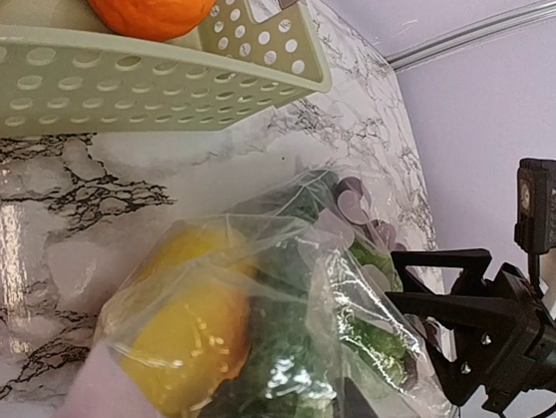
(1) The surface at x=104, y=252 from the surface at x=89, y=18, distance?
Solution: 0.133 m
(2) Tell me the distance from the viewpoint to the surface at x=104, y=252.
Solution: 0.144 m
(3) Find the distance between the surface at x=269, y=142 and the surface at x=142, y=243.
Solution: 0.136 m
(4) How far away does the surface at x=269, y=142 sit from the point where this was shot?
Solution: 0.260 m
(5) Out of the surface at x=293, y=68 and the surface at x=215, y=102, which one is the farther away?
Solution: the surface at x=293, y=68
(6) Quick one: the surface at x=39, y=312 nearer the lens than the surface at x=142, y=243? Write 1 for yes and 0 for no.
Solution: 1
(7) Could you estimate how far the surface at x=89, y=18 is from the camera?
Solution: 0.152 m
